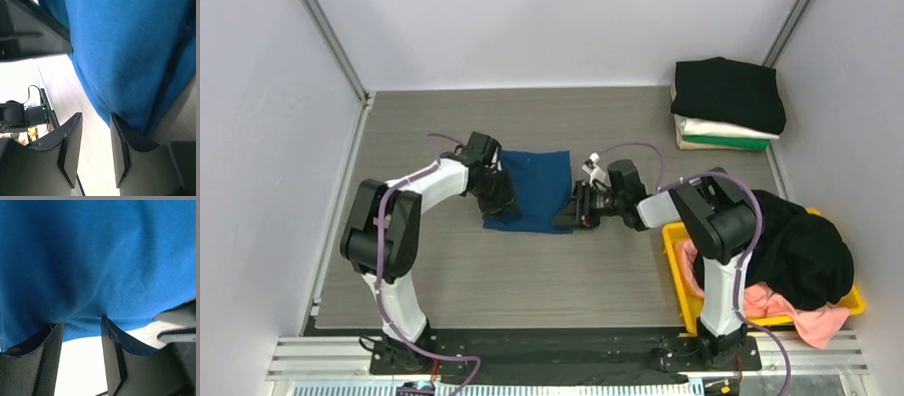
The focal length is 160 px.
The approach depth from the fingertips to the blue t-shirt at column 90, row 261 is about 0.016m.
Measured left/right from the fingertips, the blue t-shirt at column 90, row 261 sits 0.006m to the right.
